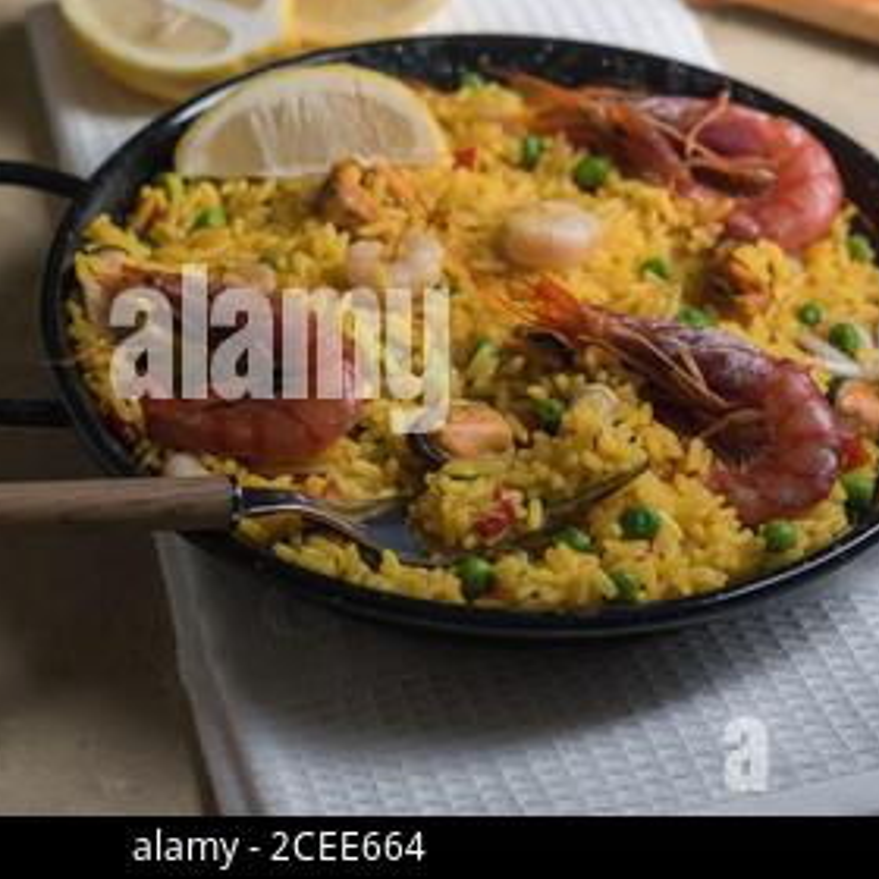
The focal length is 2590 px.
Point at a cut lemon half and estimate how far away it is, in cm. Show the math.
Pixel: (312, 124)
Edge pixels: (177, 145), (431, 114)
Span in pixels = √((431 − 177)² + (145 − 114)²) = 256 px
Physical span ≈ 6.5 cm
Distance = focal length × physical span / span in pixels = 2590 × 6.5 / 256 = 65.8 cm
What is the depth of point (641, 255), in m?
0.642
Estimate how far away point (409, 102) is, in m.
0.666
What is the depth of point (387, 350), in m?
0.604
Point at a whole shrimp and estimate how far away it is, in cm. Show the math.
Pixel: (704, 155)
Edge pixels: (513, 83), (839, 205)
Span in pixels = √((839 − 513)² + (205 − 83)²) = 348 px
Physical span ≈ 8.9 cm
Distance = focal length × physical span / span in pixels = 2590 × 8.9 / 348 = 66.2 cm
